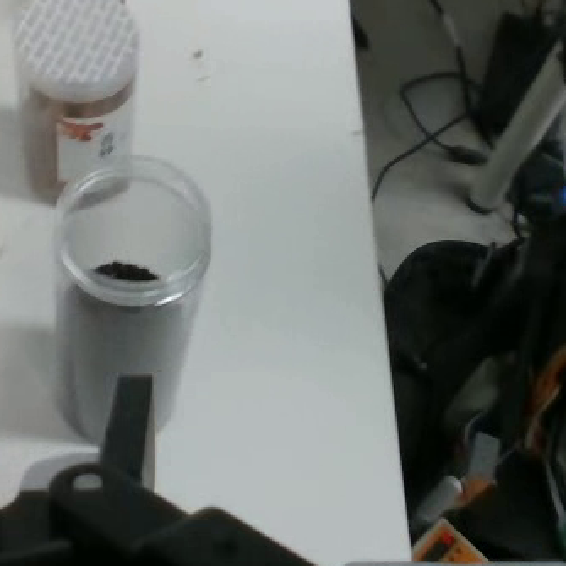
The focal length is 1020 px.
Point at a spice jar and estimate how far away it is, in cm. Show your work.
Position in the image: (78, 41)
Edge pixels: (19, 96), (134, 87)
Span in pixels = √((134 − 19)² + (96 − 87)²) = 115 px
Physical span ≈ 6.1 cm
Distance = focal length × physical span ÷ span in pixels = 1020 × 6.1 ÷ 115 = 54.1 cm
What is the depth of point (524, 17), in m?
1.47
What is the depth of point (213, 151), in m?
0.64
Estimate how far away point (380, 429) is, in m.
0.57
